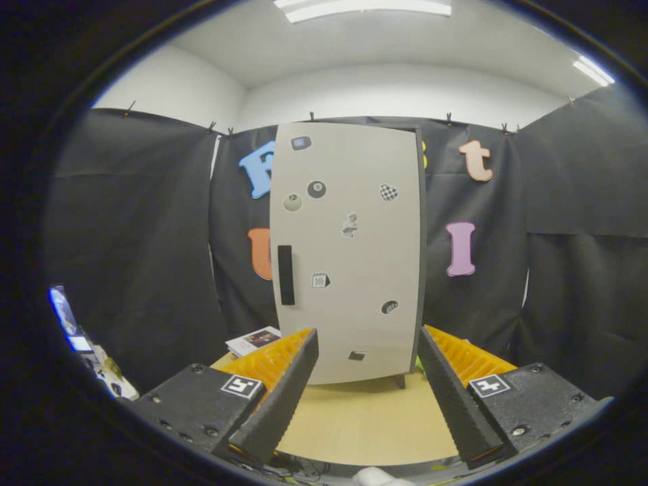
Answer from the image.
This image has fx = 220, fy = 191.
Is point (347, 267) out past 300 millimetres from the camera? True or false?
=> true
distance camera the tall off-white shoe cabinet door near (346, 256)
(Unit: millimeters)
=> 492 millimetres
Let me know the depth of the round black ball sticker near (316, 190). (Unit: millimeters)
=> 476 millimetres
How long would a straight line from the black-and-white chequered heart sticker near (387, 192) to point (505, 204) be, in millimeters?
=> 930 millimetres
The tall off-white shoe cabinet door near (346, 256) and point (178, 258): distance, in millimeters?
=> 975 millimetres
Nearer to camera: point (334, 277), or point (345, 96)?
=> point (334, 277)
